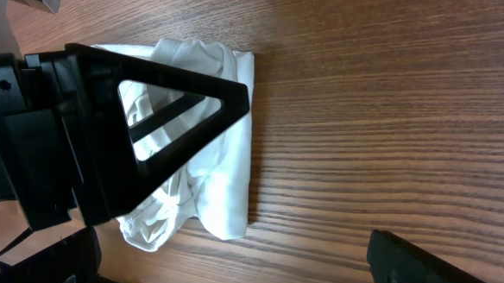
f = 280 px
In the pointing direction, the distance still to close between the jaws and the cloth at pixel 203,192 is 14.2 cm.
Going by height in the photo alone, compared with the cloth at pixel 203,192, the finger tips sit lower.
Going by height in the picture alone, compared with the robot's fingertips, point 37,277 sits lower.
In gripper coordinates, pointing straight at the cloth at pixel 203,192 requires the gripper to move down.
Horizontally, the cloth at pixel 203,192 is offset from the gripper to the left.
